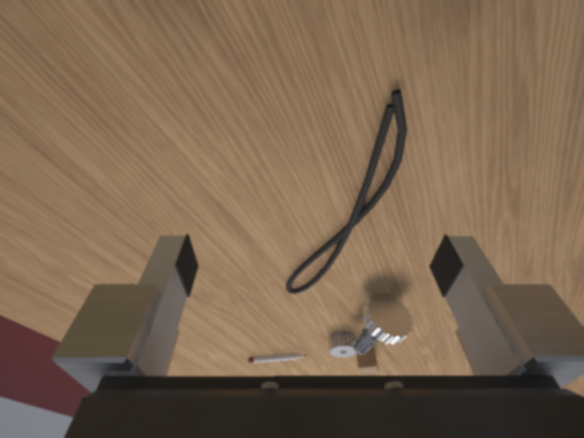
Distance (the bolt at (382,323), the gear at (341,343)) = 9.6 cm
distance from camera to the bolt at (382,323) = 28.7 cm
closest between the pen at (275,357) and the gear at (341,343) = the gear
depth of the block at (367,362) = 39.3 cm
